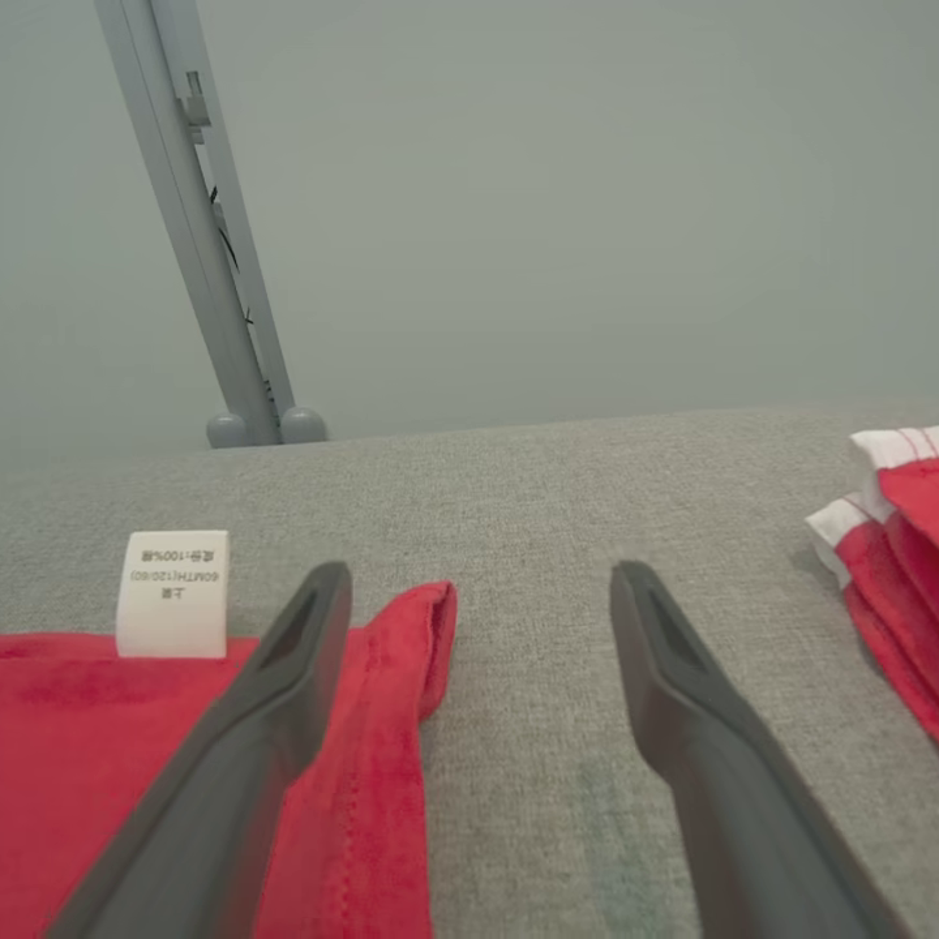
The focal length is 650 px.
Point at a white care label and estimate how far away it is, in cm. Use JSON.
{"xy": [170, 611], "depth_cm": 15.3}
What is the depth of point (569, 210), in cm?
51.4
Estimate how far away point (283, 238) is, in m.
0.52
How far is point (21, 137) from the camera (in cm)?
47.4
